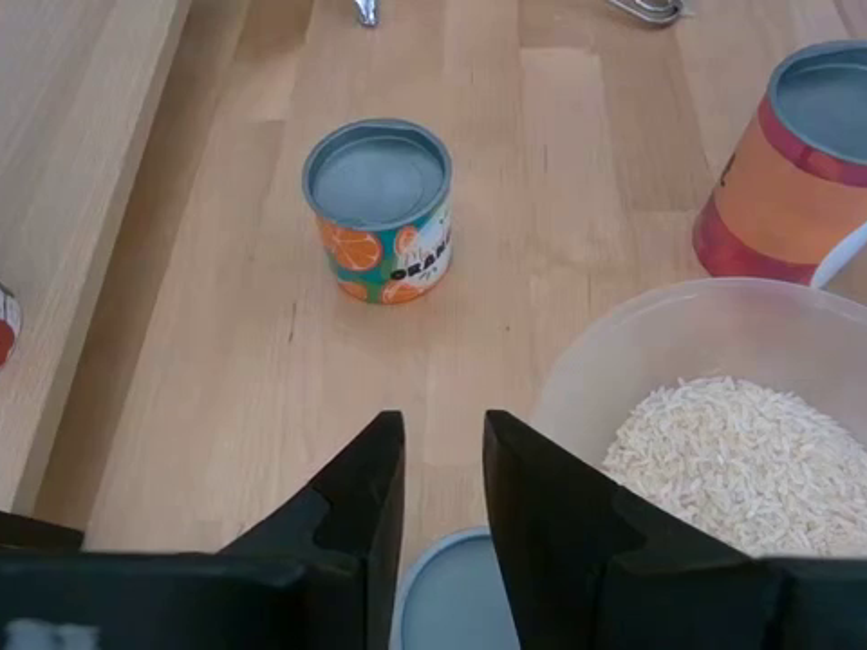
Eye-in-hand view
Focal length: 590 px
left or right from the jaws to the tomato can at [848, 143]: Right
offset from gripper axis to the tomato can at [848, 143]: Right: 155 millimetres, up: 48 millimetres
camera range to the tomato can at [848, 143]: 207 millimetres
